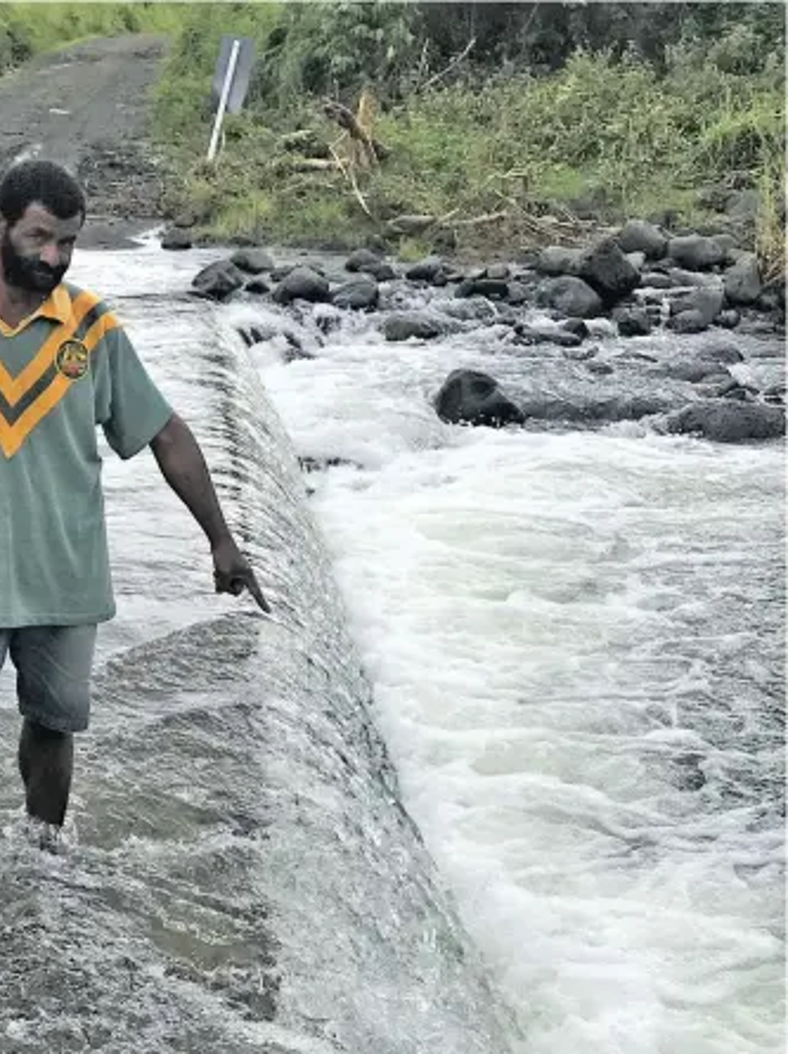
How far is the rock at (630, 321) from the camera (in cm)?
1447.7
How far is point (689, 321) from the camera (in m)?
14.570
